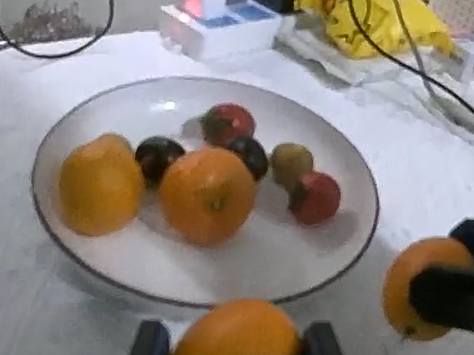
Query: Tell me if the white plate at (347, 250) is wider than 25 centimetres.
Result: no
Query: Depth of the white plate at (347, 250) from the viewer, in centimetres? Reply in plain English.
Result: The camera is 22.6 centimetres from the white plate at (347, 250).
